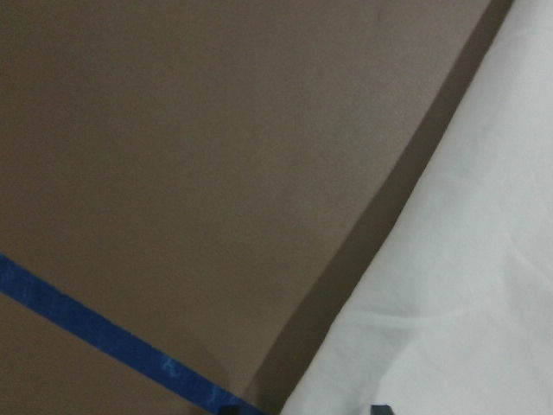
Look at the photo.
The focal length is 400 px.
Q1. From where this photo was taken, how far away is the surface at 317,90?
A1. 6.4 inches.

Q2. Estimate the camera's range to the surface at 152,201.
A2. 5.7 inches.

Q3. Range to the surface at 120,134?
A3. 5.5 inches.

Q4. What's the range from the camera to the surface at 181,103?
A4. 5.8 inches.

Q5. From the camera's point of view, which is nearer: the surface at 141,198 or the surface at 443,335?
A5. The surface at 141,198.

